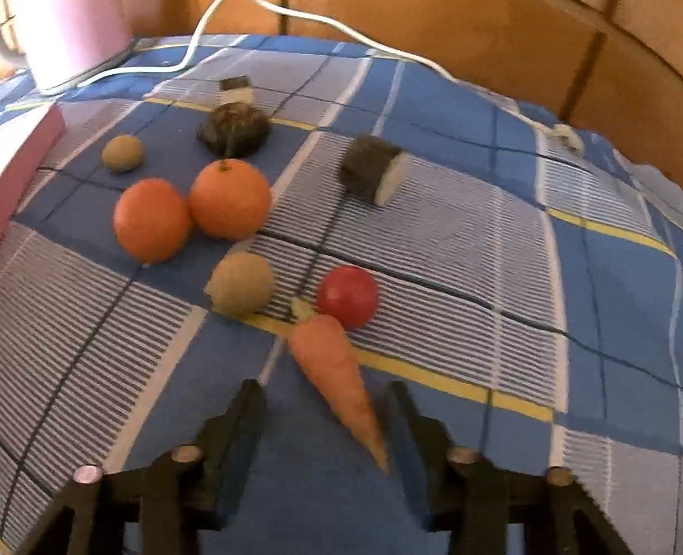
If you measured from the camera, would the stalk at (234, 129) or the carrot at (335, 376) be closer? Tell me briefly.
The carrot, I think.
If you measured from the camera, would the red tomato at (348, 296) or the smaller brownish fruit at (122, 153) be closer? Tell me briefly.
The red tomato, I think.
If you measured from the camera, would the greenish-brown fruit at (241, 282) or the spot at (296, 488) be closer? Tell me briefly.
The spot at (296, 488), I think.
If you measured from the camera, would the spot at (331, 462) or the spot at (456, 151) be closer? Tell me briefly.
The spot at (331, 462), I think.
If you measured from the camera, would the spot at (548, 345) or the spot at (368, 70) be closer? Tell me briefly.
The spot at (548, 345), I think.
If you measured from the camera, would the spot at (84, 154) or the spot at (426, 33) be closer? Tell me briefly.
The spot at (84, 154), I think.
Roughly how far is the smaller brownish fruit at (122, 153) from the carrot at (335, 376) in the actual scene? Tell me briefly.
About 0.188 m apart.
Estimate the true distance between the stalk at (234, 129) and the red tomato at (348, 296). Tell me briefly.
About 0.136 m apart.
